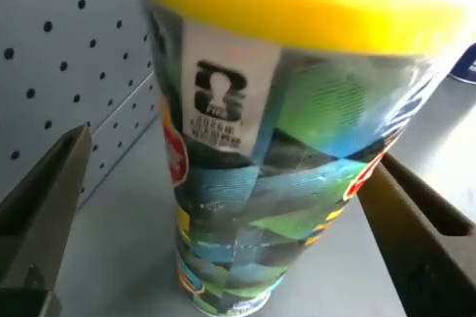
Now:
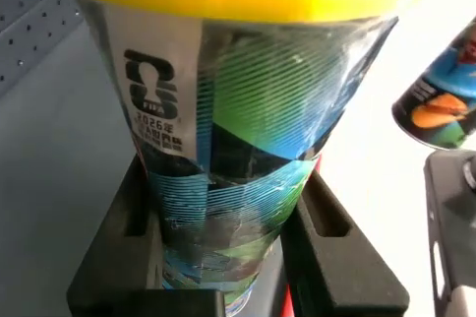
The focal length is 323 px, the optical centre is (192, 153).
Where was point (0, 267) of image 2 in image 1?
out of view
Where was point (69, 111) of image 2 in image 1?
hidden
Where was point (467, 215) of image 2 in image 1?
out of view
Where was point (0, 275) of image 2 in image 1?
out of view
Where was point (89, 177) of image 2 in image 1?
hidden
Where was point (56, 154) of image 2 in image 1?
hidden
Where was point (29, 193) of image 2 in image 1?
[176, 267]
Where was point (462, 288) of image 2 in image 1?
out of view
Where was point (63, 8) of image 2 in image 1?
hidden
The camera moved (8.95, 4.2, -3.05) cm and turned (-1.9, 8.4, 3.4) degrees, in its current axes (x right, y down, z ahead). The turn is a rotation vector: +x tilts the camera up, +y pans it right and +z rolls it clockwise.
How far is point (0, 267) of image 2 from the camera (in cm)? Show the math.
In image 1: out of view, so can't triangulate
Estimated depth: about 22.1 cm
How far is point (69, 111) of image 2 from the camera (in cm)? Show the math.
In image 1: hidden, so can't triangulate
Estimated depth: about 30.9 cm
